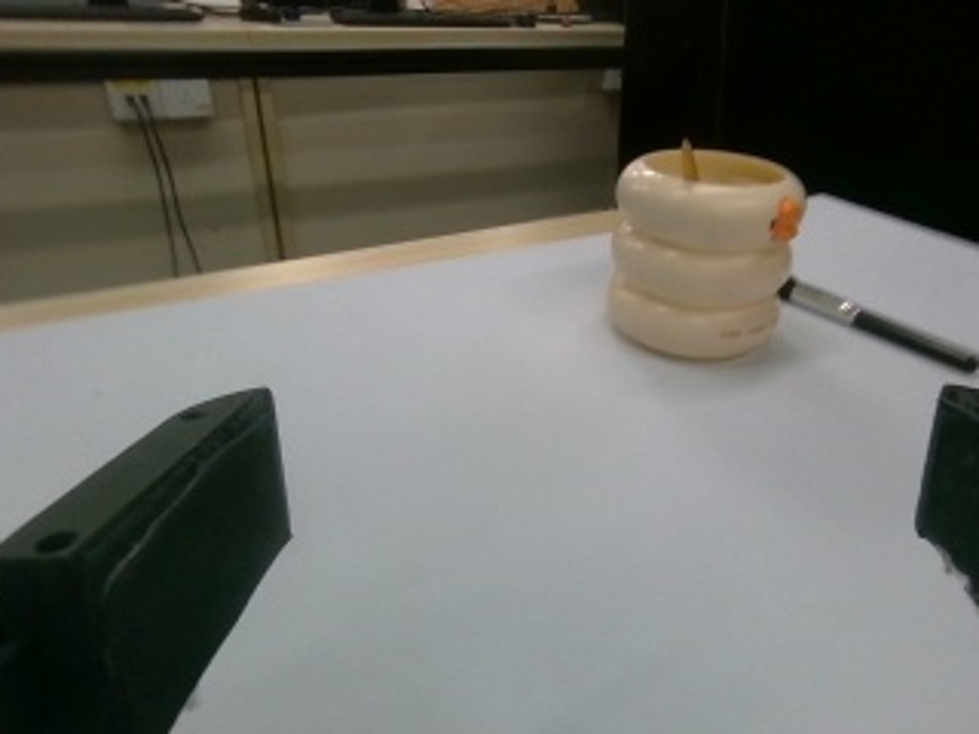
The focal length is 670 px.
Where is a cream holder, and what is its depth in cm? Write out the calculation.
Location: (705, 237)
Edge pixels: (612, 244), (792, 263)
Size in the image = √((792 - 612)² + (263 - 244)²) = 181 px
Actual size ≈ 9.8 cm
Depth = focal length × actual size / size in the image = 670 × 9.8 / 181 = 36.3 cm
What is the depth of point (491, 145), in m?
1.752
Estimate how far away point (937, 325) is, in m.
0.435
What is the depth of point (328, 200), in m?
1.565
